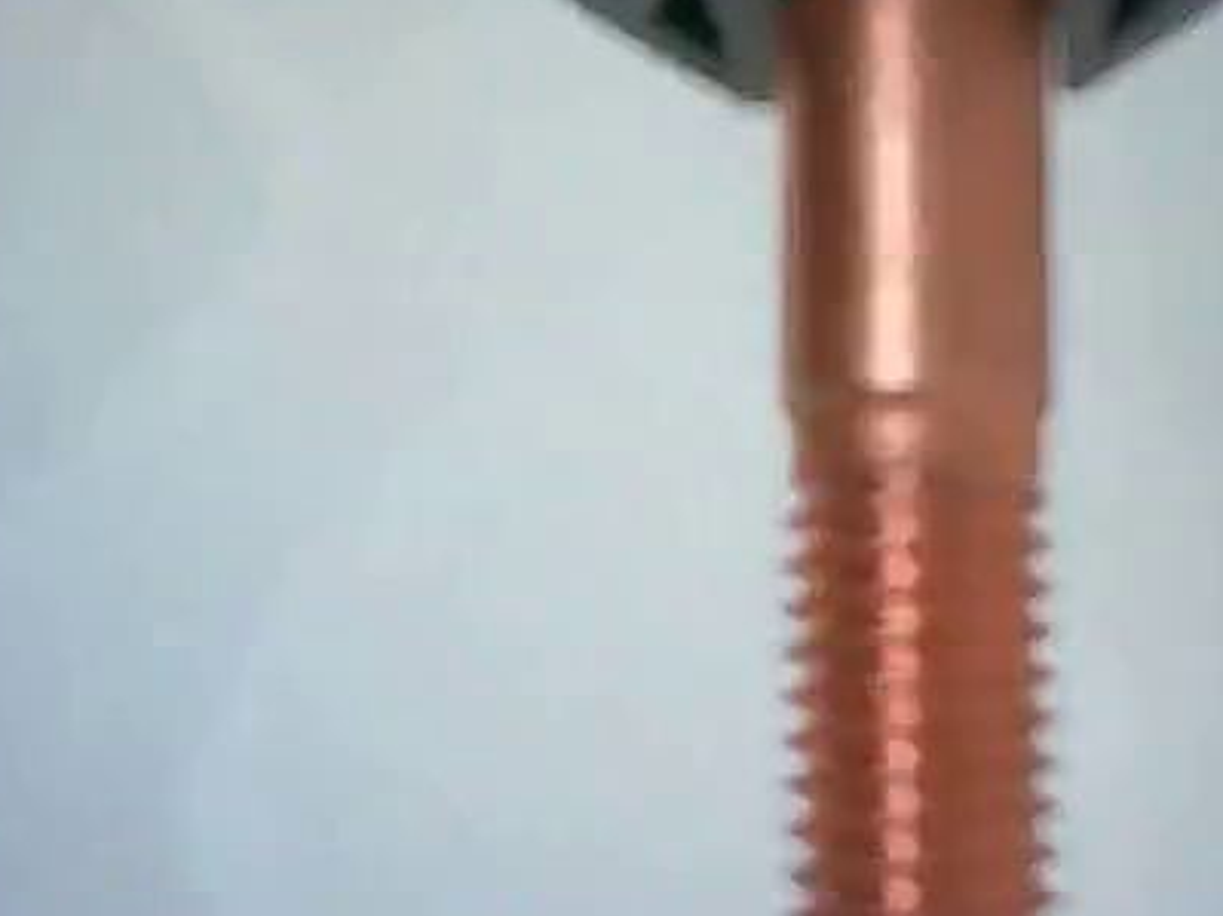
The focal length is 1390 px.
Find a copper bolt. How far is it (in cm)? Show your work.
Pixel: (918, 298)
Edge pixels: (785, 353), (1043, 350)
Apparent span = √((1043 - 785)² + (353 - 350)²) = 258 px
Physical span ≈ 1.6 cm
Distance from the camera = focal length × physical span / apparent span = 1390 × 1.6 / 258 = 8.6 cm
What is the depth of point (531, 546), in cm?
22.4
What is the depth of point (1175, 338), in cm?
20.0
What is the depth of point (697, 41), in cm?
8.8
